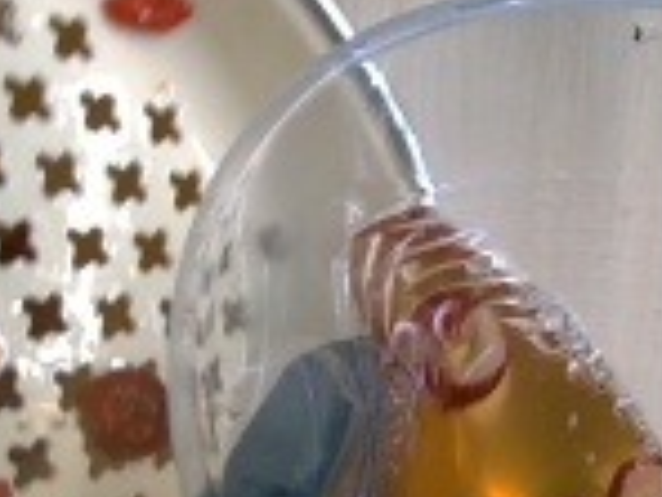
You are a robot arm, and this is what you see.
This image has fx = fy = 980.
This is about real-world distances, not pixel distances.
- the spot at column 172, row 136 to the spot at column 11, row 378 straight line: 1.9 in
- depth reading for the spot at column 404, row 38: 4.3 in
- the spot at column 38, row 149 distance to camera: 5.9 in
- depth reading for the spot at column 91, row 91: 6.2 in
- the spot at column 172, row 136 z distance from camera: 6.6 in
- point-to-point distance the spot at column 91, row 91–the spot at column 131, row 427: 2.0 in
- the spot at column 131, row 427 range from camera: 6.1 in
